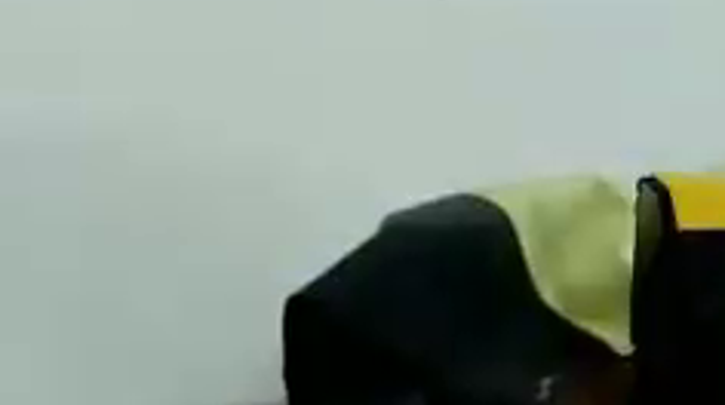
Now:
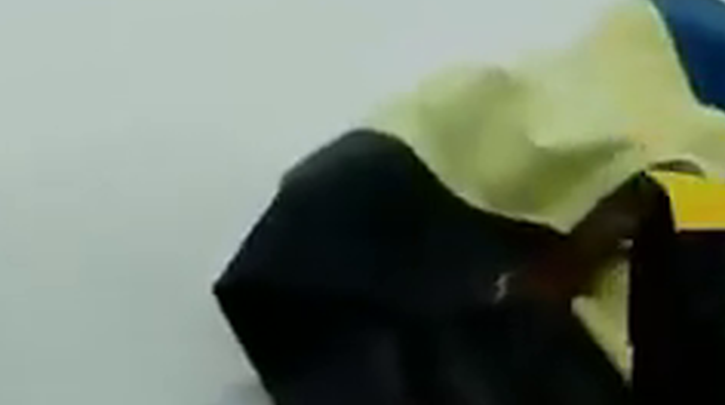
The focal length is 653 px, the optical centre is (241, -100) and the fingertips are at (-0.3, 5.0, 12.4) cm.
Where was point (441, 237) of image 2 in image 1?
[513, 326]
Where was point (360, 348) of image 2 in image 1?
[393, 400]
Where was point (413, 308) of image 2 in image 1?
[457, 381]
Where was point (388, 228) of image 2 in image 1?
[469, 299]
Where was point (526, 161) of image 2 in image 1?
[608, 275]
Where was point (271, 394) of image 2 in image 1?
out of view
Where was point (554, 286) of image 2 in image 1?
[589, 402]
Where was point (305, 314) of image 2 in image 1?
[357, 357]
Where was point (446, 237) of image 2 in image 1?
[516, 327]
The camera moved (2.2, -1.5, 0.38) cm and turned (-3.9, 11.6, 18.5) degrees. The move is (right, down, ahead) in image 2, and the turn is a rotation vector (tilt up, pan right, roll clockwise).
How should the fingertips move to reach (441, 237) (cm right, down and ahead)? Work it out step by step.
In image 1: (513, 326)
Lens distortion: too large to triangulate
Depth ≈ 18.5 cm
Right of the camera ≈ 6.5 cm
Down from the camera ≈ 11.0 cm
From the fingertips = (right, down, depth) − fingertips = (6.5, 11.0, 18.5) − (-0.3, 5.0, 12.4) = (6.8, 6.0, 6.1) cm
Is that point where the fingertips would close? no
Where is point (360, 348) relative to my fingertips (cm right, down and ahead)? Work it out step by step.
In image 1: (393, 400)
Lens distortion: too large to triangulate
Depth ≈ 16.0 cm
Right of the camera ≈ 3.6 cm
Down from the camera ≈ 13.5 cm
From the fingertips = (right, down, depth) − fingertips = (3.6, 13.5, 16.0) − (-0.3, 5.0, 12.4) = (3.9, 8.5, 3.6) cm
Is that point where the fingertips would close? no
